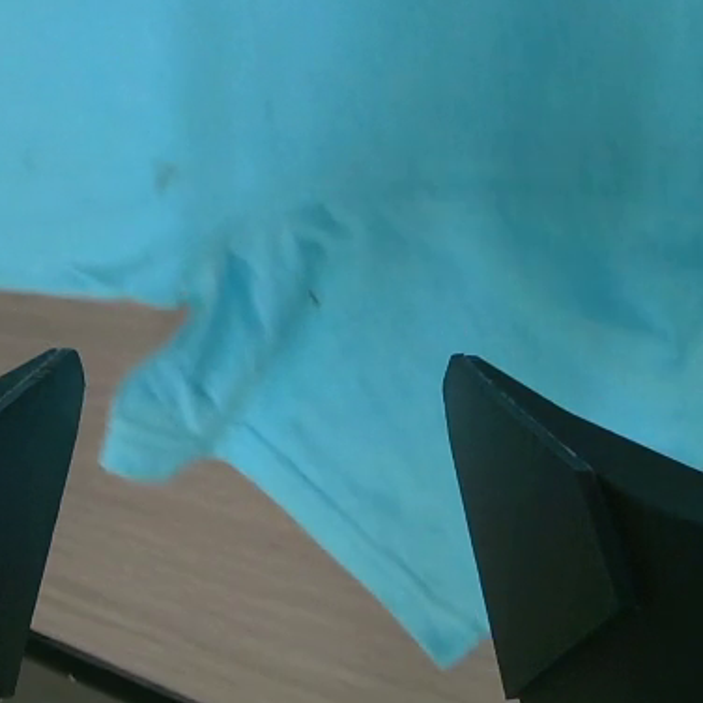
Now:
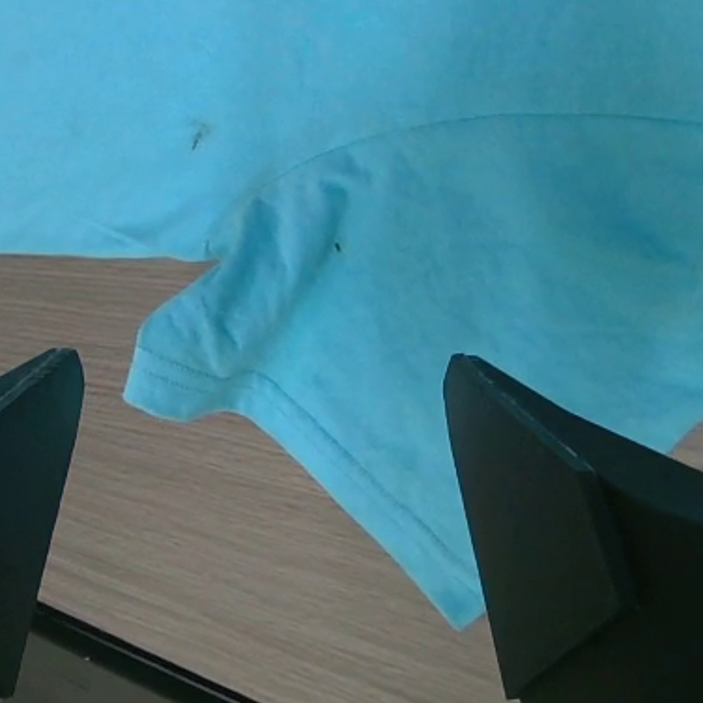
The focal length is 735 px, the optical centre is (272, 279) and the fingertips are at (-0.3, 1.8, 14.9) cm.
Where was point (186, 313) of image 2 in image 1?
[162, 377]
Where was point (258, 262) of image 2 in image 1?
[233, 319]
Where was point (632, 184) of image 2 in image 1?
[618, 260]
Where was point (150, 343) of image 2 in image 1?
[126, 410]
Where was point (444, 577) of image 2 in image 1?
[428, 617]
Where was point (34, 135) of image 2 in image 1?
out of view
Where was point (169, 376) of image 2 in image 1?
[145, 440]
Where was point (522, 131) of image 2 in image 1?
[507, 201]
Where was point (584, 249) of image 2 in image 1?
[567, 318]
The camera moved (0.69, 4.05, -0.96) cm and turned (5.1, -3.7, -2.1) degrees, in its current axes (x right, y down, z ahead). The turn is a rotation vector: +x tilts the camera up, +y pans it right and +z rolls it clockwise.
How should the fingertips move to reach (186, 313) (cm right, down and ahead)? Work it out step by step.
In image 1: (162, 377)
Lens distortion: small
Without the rotation = (162, 377) rotated by (-5.1, 3.7, 2.1) degrees = (204, 440)
Disparity in y = 440 − 313 = 127 px
Pixels from centre = 440 − 279 = 161 px
Depth = (focal length × move down − pixels from centre × move ahead) / disparity = (735 × 4.05 − 161 × (-0.96)) / 127 = (2976.75 − (-154.56)) / 127 = 3131.31 / 127 = 24.7 cm
Right of the camera = (x − centre x) × depth / focal length = (186 − 272) × 24.7 / 735 = -2.9 cm
Down from the camera = (y − centre y) × depth / focal length = (313 − 279) × 24.7 / 735 = 1.1 cm
Offset = (right, down, depth) − fingertips = (-2.9, 1.1, 24.7) − (-0.3, 1.8, 14.9) = (-2.6, -0.7, 9.8) cm
Between the fingers? no
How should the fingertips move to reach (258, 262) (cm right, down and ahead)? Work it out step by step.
In image 1: (233, 319)
Lens distortion: small
Without the rotation = (233, 319) rotated by (-5.1, 3.7, 2.1) degrees = (278, 384)
Disparity in y = 384 − 262 = 122 px
Pixels from centre = 384 − 279 = 105 px
Depth = (focal length × move down − pixels from centre × move ahead) / disparity = (735 × 4.05 − 105 × (-0.96)) / 122 = (2976.75 − (-100.8)) / 122 = 3077.55 / 122 = 25.2 cm
Right of the camera = (x − centre x) × depth / focal length = (258 − 272) × 25.2 / 735 = -0.5 cm
Down from the camera = (y − centre y) × depth / focal length = (262 − 279) × 25.2 / 735 = -0.6 cm
Offset = (right, down, depth) − fingertips = (-0.5, -0.6, 25.2) − (-0.3, 1.8, 14.9) = (-0.2, -2.4, 10.3) cm
Between the fingers? no
